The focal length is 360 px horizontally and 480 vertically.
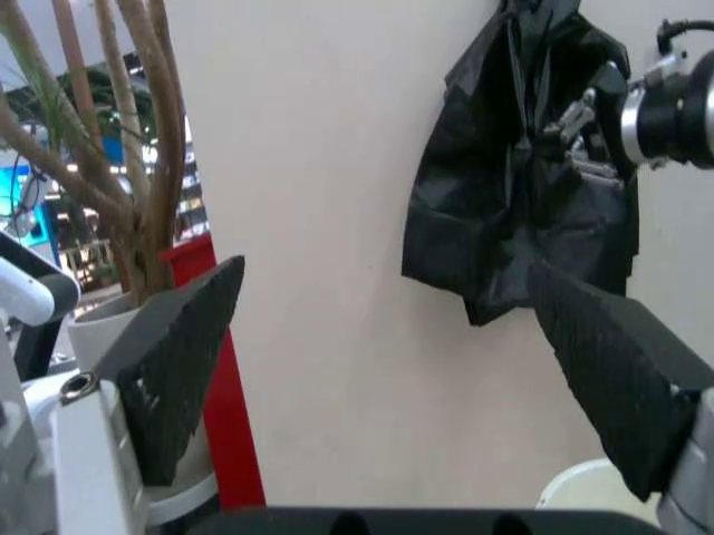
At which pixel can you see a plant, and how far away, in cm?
(136, 147), 99.9 cm

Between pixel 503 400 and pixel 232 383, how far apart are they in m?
0.572

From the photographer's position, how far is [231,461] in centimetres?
84.8

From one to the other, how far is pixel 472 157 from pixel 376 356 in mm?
307

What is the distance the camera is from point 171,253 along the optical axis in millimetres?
794

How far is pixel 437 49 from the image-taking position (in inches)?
23.01

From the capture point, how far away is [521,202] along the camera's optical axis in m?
0.572

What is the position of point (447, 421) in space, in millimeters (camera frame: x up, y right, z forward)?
(-211, 176, 680)

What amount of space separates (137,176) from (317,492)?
0.807 m

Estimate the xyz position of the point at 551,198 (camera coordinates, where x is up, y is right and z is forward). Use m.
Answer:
(0.086, 0.308, 0.561)

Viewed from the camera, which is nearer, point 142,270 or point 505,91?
point 505,91

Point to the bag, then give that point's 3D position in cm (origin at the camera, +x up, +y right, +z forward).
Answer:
(491, 211), at (7.0, 21.0, 55.1)

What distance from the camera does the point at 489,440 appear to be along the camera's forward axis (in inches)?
26.88

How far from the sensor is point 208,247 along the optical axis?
794mm

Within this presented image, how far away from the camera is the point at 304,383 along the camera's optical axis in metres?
0.678

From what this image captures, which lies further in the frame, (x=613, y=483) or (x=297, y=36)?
(x=297, y=36)

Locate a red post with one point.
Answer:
[221,368]

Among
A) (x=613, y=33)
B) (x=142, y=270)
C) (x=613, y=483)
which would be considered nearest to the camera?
(x=613, y=483)

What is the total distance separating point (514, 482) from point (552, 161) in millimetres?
455

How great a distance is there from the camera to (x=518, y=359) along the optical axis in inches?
25.87
